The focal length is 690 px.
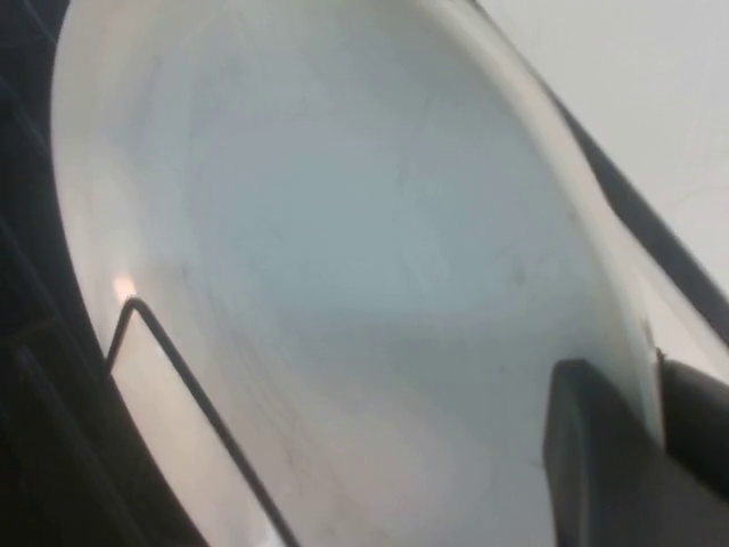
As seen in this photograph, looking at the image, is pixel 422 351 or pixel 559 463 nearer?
pixel 559 463

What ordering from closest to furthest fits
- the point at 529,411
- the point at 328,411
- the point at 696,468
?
the point at 696,468 < the point at 529,411 < the point at 328,411

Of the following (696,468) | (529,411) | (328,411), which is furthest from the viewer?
(328,411)

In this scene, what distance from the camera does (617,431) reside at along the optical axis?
0.09 m

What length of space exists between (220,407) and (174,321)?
2.9 cm

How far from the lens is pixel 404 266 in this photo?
16.0 cm

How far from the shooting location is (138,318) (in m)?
0.21

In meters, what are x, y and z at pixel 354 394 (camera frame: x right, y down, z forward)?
(0.000, 0.029, 0.177)

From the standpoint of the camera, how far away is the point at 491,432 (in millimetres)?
159

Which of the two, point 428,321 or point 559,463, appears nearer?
point 559,463

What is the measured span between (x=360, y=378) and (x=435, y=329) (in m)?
0.03

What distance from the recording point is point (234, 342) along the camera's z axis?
194 mm

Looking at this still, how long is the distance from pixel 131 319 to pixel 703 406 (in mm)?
162

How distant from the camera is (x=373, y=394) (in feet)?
0.57

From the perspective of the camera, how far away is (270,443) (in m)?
0.19

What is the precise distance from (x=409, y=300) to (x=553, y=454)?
0.06 metres

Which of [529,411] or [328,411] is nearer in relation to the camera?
[529,411]

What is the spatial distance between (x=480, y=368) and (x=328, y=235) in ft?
0.16

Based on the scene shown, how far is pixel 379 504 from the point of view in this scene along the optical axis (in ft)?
0.59

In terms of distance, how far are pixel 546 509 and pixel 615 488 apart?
0.277ft

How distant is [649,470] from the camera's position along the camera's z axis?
80 mm

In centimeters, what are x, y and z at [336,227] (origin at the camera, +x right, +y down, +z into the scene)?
(-0.5, -1.3, 16.6)

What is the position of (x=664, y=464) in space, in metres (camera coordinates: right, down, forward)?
(0.037, 0.022, 0.082)
